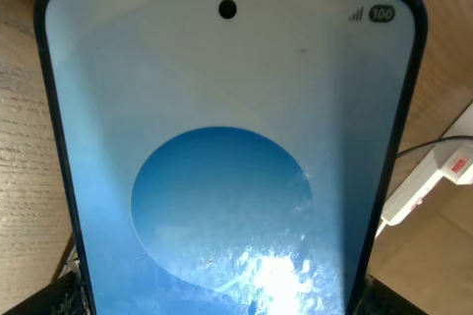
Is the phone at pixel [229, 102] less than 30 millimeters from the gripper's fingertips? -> No
